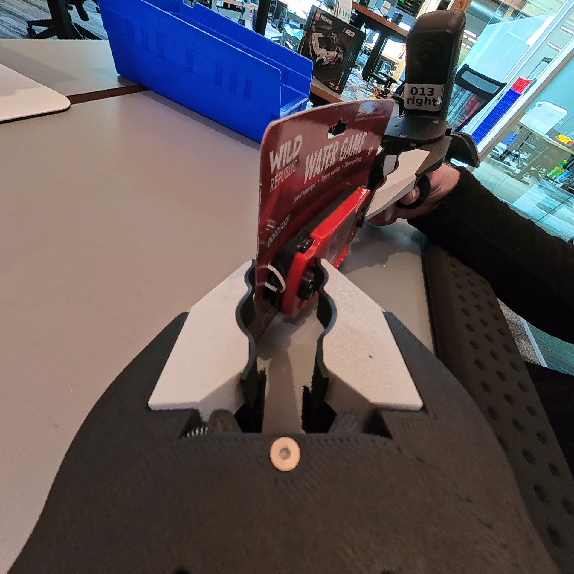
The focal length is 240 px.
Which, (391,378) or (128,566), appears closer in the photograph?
(128,566)

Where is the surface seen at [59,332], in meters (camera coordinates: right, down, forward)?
(-0.142, 0.028, 0.149)

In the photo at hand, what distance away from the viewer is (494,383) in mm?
215

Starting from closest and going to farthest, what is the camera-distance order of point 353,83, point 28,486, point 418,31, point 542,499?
1. point 28,486
2. point 542,499
3. point 418,31
4. point 353,83

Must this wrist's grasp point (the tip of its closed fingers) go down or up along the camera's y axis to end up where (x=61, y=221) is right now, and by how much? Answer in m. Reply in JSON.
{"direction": "up", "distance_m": 0.038}

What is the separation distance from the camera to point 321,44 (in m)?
1.39

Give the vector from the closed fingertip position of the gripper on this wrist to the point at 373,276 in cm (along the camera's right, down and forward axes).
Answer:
(10.4, 0.3, 13.7)

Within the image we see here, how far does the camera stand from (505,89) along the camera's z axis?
3.56 metres

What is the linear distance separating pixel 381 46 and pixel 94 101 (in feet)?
8.95

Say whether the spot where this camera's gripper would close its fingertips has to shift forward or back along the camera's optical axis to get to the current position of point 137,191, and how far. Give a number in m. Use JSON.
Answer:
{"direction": "forward", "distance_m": 0.096}

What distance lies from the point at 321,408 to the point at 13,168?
331mm

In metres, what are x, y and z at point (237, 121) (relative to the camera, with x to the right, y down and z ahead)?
(-0.080, -0.270, 0.394)

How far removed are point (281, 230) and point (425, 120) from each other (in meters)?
0.26

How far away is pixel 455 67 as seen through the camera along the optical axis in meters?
0.23

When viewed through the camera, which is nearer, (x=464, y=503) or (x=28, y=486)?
(x=464, y=503)

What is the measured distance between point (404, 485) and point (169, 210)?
0.888ft

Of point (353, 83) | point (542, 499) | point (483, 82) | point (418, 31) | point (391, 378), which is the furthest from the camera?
point (483, 82)

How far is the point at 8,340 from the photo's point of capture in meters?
0.14

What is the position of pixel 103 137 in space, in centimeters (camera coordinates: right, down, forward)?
(-21.6, -17.7, 28.4)

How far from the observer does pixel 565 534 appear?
0.501 ft

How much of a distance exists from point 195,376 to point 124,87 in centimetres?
51.4

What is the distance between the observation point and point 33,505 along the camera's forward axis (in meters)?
0.11

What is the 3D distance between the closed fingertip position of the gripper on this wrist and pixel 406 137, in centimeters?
22.2

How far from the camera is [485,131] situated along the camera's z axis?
11.940 ft

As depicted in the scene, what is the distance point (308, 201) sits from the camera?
147mm

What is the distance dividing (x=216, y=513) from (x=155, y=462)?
1.6 cm
